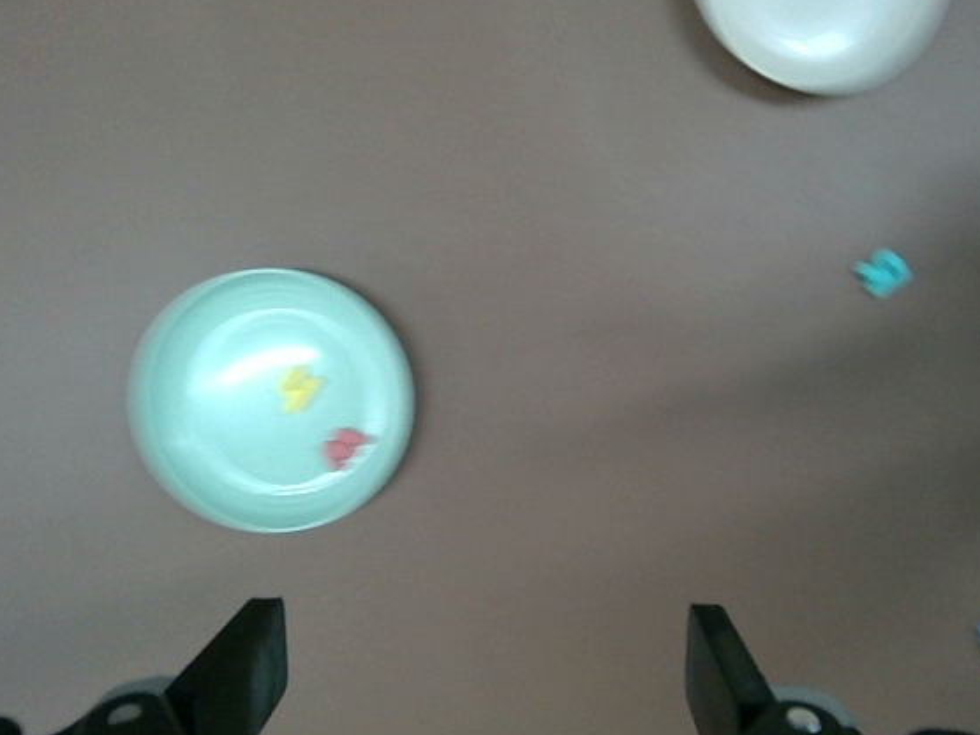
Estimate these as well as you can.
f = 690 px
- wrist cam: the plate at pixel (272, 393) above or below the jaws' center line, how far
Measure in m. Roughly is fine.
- Up: 0.02 m.
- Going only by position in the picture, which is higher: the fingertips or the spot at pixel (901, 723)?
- The fingertips.
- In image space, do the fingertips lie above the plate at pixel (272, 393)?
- No.
